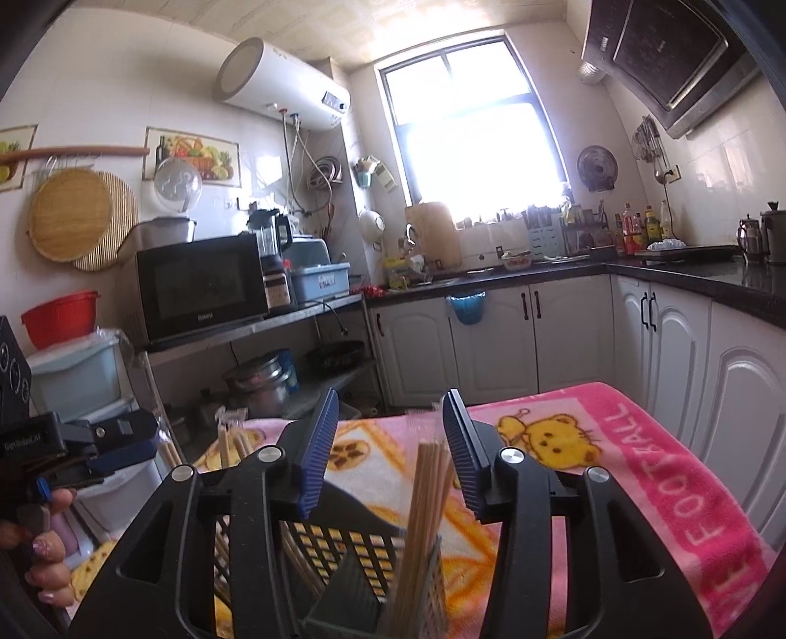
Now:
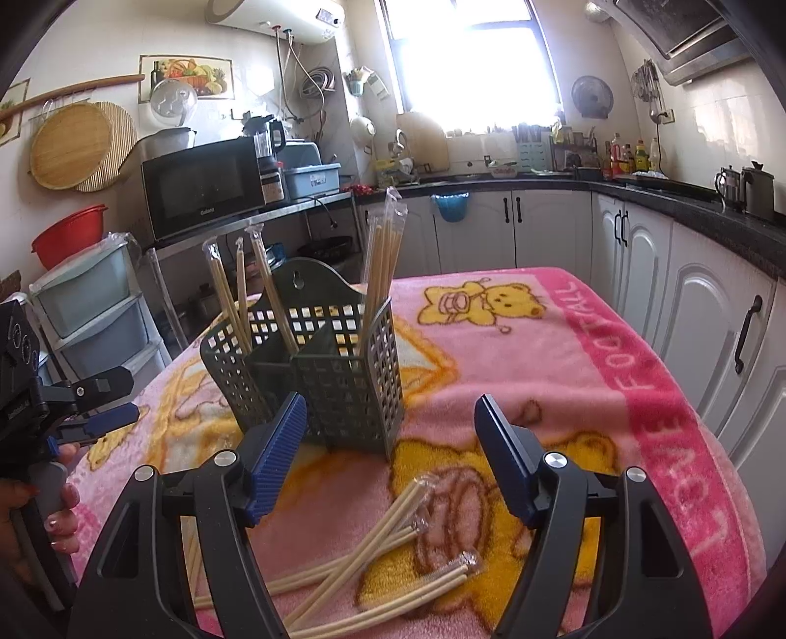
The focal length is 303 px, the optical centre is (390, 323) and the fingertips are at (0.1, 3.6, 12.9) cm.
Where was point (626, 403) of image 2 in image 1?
[699, 565]
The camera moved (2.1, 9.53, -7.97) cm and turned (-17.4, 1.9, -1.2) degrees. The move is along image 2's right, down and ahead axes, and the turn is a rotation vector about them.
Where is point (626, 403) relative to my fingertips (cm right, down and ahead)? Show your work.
Match in image 1: (699, 565)
Lens distortion: too large to triangulate
Depth ≈ 21.2 cm
Right of the camera ≈ 22.3 cm
Down from the camera ≈ 7.5 cm
From the fingertips = (right, down, depth) − fingertips = (22.3, 7.5, 21.2) − (0.1, 3.6, 12.9) = (22.2, 3.9, 8.3) cm
Between the fingers? no
